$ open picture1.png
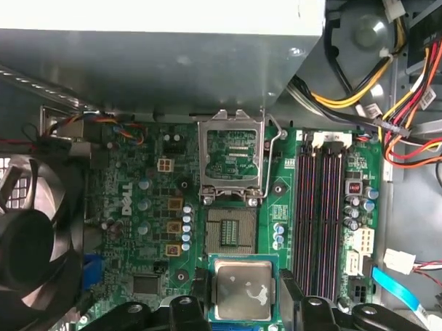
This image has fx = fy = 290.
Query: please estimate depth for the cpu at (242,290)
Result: about 152 millimeters
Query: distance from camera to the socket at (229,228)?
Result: about 226 millimeters
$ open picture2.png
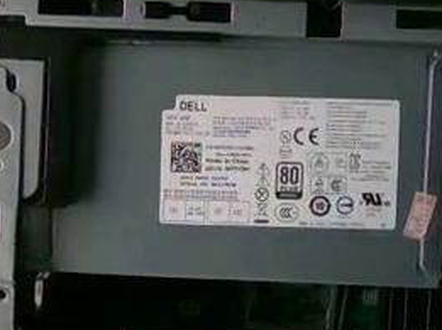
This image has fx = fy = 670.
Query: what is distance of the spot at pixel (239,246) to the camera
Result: about 223 millimeters
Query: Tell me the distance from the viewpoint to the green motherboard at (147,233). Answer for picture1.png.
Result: about 229 millimeters
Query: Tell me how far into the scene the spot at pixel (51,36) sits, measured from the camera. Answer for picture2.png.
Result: about 205 millimeters
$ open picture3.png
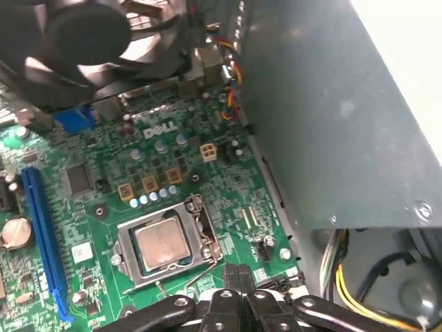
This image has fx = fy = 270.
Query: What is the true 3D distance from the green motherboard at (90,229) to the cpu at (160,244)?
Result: about 54 millimeters
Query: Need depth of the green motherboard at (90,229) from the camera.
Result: about 198 millimeters
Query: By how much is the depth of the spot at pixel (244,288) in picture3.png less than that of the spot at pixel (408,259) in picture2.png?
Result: 98 millimeters
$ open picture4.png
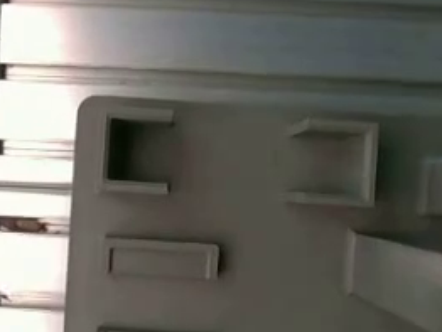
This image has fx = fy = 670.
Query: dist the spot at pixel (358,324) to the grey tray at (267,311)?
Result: about 47 millimeters
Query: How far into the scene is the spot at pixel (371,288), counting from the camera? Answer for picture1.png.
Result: about 220 millimeters
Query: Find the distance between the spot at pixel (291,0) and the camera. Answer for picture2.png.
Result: about 210 millimeters
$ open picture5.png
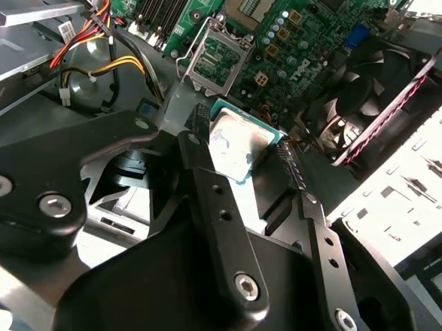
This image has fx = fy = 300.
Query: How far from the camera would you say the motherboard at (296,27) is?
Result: about 294 millimeters
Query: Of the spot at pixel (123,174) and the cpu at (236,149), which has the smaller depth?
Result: the spot at pixel (123,174)
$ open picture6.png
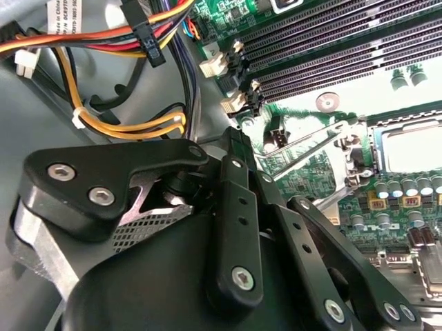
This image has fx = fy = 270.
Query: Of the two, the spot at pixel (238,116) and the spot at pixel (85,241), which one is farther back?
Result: the spot at pixel (238,116)
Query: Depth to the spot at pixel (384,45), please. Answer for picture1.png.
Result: about 232 millimeters
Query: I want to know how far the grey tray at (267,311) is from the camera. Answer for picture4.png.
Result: about 345 millimeters
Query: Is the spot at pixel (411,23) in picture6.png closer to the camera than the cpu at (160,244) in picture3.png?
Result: yes
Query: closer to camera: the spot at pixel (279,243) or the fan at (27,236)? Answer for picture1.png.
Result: the fan at (27,236)
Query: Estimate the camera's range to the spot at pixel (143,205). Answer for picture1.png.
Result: about 221 millimeters
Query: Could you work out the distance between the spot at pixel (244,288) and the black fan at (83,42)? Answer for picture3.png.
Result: about 135 millimeters
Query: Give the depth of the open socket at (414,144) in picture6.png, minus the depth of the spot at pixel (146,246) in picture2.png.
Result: -85 millimeters
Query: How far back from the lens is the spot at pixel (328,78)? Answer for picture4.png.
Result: about 358 millimeters
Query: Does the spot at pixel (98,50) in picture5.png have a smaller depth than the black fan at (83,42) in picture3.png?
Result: no
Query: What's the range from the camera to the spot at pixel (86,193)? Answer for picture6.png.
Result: about 70 millimeters
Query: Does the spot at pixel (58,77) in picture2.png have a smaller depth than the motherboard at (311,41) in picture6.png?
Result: no
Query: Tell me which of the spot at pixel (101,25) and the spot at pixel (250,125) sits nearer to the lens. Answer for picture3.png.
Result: the spot at pixel (101,25)
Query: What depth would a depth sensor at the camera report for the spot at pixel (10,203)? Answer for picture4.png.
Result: about 340 millimeters
